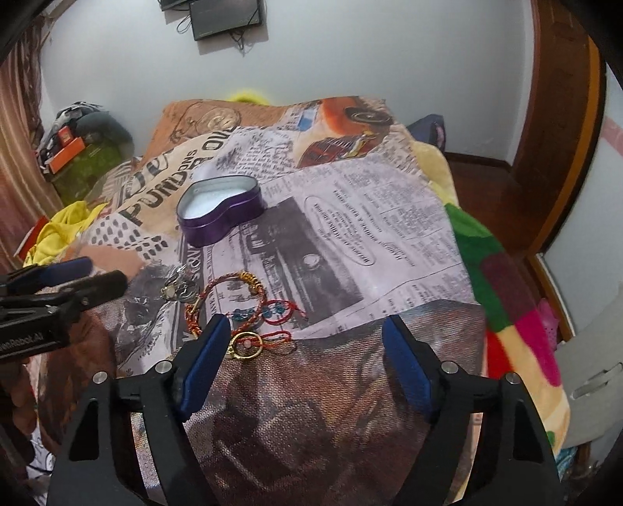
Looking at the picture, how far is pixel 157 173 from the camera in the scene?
0.370 metres

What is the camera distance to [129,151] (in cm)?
134.2

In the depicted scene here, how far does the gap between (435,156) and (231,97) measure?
128.7 cm

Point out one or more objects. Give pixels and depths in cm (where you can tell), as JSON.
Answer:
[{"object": "gold ring", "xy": [245, 345]}, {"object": "newspaper-print blanket", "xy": [389, 241], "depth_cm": 21.1}, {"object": "red-and-gold beaded bangle", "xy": [228, 298]}]

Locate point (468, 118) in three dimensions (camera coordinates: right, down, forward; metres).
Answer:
(1.172, -0.989, 1.202)

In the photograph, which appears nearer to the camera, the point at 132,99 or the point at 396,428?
the point at 396,428

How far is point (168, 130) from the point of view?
57.0 centimetres

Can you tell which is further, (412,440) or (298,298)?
(298,298)

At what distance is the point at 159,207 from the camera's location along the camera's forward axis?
0.273m

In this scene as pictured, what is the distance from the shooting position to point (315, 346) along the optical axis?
0.474ft

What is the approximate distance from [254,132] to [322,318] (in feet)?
1.187

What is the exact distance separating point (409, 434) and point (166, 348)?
165 millimetres

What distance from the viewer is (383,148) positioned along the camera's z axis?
0.381 meters

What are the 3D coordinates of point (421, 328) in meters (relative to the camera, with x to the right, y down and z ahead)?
(0.077, 0.046, 0.139)

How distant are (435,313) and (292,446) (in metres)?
0.122

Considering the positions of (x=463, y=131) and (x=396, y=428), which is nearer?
(x=396, y=428)

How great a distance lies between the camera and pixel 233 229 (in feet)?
0.833

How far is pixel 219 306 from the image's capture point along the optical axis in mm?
171
